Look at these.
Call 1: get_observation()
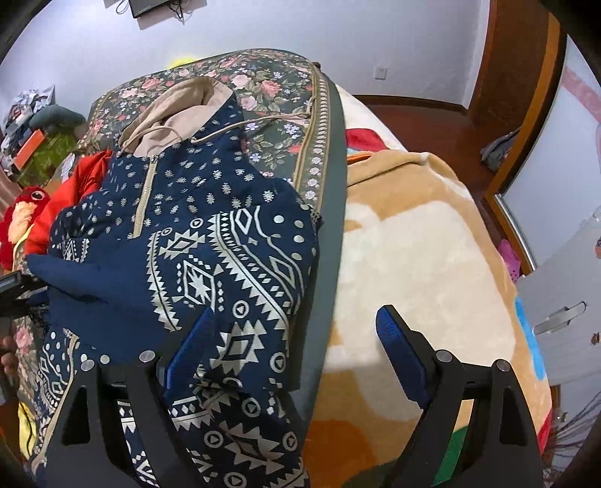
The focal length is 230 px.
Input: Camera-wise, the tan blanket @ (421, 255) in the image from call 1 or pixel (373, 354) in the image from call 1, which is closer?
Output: pixel (373, 354) in the image from call 1
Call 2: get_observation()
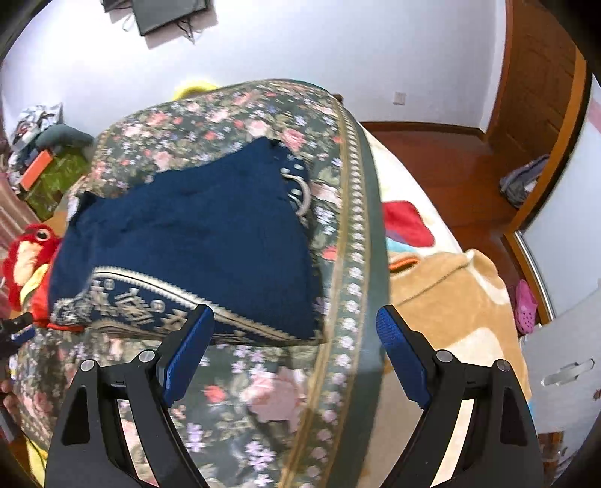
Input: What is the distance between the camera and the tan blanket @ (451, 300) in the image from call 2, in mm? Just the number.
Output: 200
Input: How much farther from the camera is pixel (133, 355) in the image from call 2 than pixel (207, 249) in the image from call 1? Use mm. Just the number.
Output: 32
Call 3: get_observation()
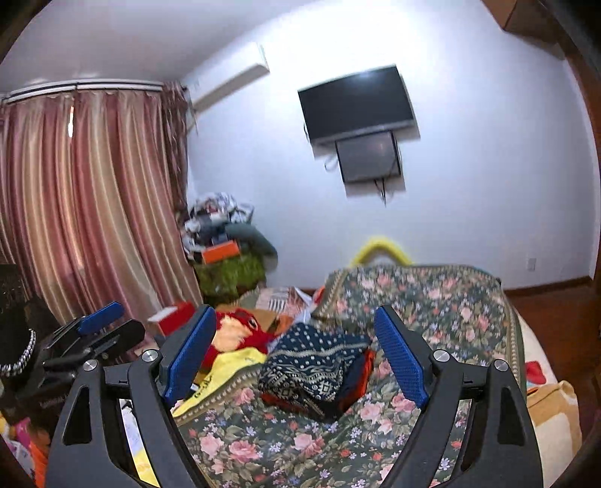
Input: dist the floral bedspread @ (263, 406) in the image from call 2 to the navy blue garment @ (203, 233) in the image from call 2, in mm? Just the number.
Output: 172
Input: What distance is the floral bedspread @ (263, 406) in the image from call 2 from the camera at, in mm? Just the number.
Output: 169
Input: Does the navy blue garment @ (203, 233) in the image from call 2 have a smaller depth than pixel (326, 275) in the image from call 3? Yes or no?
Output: yes
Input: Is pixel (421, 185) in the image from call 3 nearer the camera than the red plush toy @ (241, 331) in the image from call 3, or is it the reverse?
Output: red plush toy @ (241, 331) in the image from call 3
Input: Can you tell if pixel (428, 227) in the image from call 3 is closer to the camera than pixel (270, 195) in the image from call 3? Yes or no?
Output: yes
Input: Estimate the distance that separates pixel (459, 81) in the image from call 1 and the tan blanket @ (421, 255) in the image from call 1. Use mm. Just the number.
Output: 2047
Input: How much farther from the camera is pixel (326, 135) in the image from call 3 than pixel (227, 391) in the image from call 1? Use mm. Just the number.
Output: 1323
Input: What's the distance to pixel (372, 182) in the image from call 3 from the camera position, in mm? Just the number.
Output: 1469
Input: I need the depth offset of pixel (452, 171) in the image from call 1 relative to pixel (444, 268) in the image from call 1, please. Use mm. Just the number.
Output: 90
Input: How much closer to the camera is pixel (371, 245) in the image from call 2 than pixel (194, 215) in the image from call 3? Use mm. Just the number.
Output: 1710
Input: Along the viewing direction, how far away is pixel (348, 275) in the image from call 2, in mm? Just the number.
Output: 242
